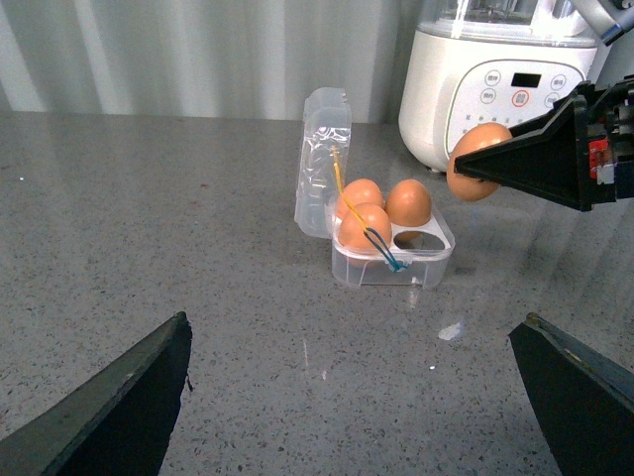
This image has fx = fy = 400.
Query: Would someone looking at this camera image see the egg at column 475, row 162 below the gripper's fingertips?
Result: No.
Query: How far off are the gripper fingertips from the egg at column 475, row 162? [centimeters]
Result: 19.7 cm.
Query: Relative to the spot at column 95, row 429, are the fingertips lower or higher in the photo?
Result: Higher.
